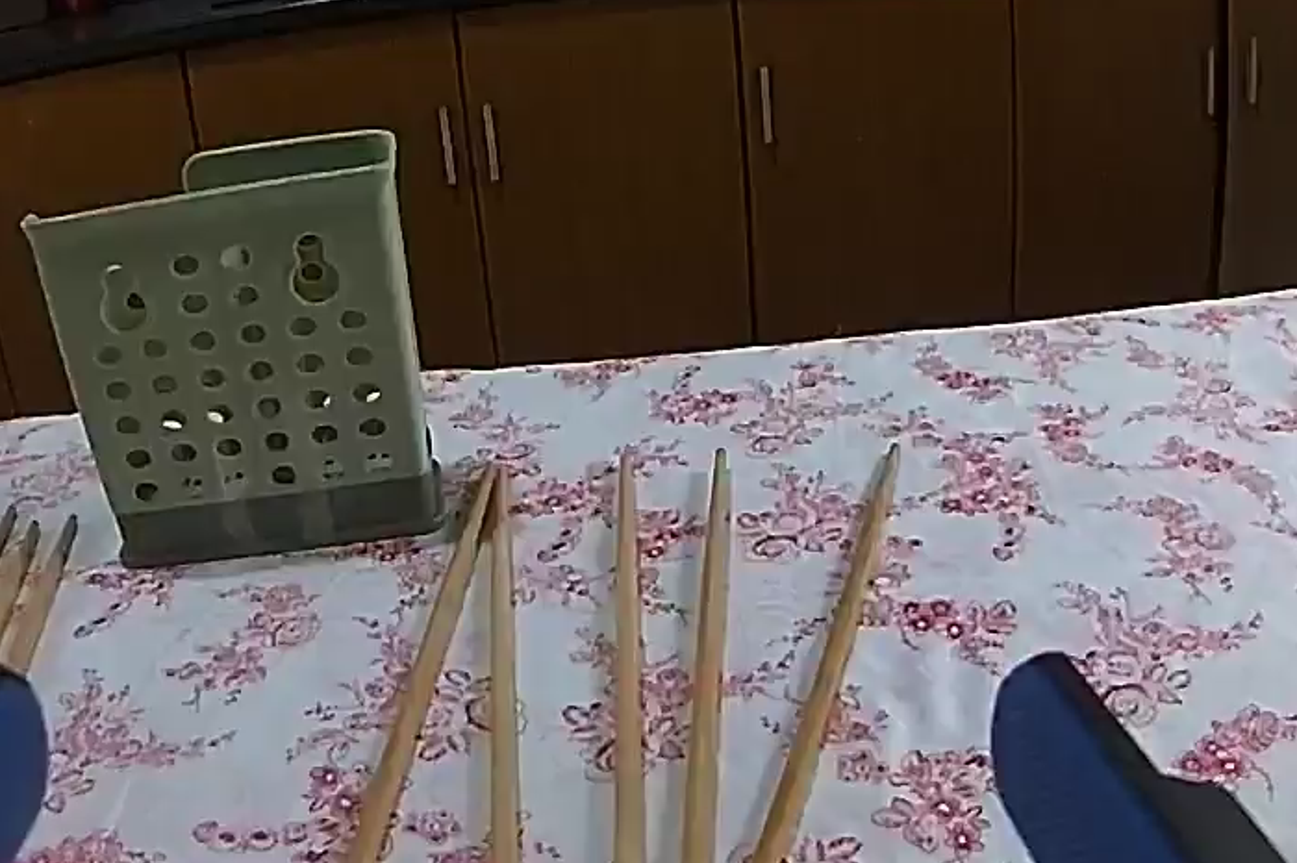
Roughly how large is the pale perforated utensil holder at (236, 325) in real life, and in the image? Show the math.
Actual size ~ 15.2 cm
Edges: (204, 151), (258, 551)
Size in the image = sqrt((258 - 204)**2 + (551 - 151)**2) = 404 px
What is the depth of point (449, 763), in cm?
30.0
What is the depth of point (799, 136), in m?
1.50
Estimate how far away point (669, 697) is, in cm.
31.8
